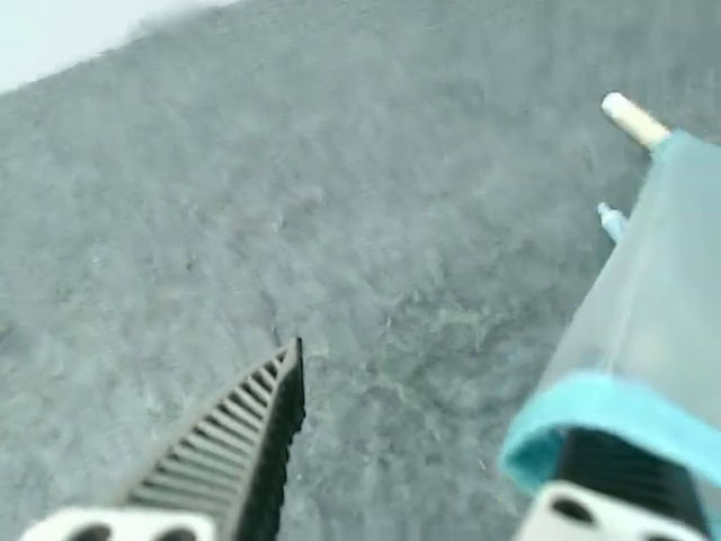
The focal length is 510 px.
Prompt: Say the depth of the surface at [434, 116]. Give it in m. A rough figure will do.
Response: Approximately 0.24 m

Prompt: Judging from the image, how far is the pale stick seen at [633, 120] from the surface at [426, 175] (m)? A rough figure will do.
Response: Approximately 0.09 m

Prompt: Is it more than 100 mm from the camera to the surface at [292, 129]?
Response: Yes

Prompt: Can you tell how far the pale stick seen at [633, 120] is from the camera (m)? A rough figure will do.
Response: Approximately 0.23 m

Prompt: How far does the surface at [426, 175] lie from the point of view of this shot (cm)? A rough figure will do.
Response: Approximately 23 cm

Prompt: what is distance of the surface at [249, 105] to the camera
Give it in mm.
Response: Approximately 248 mm

